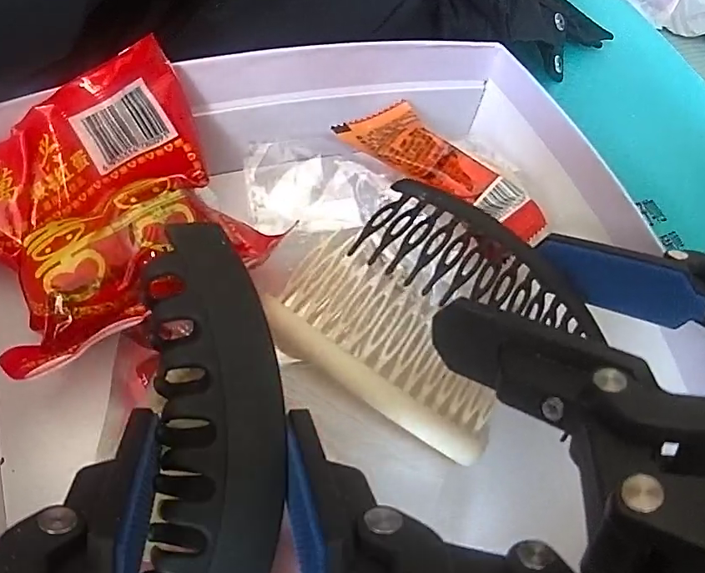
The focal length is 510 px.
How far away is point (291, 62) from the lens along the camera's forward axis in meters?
0.17

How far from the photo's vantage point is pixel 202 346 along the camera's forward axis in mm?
110

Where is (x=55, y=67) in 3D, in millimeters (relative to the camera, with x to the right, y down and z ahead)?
(-92, -73, 135)

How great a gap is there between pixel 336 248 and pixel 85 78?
97 mm

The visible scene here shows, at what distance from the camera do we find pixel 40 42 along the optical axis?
0.390 feet

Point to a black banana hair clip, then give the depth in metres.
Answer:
(212, 413), 0.105 metres

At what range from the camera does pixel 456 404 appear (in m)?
0.15

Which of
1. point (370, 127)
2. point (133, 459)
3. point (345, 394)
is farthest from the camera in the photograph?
point (370, 127)

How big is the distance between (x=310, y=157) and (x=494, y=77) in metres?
0.09

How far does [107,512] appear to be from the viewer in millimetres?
75

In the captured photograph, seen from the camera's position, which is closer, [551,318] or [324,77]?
[551,318]

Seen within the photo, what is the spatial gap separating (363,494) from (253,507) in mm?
25

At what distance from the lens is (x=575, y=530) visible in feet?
0.50

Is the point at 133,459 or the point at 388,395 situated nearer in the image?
the point at 133,459

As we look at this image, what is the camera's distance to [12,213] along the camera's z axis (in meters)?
0.13

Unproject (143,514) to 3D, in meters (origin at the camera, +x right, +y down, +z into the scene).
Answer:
(-0.037, 0.043, 0.083)

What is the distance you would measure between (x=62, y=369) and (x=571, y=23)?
38.8 cm

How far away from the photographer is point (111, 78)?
0.13m

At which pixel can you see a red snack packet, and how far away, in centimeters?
(80, 197), 13.5 centimeters

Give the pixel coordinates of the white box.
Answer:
[540,103]
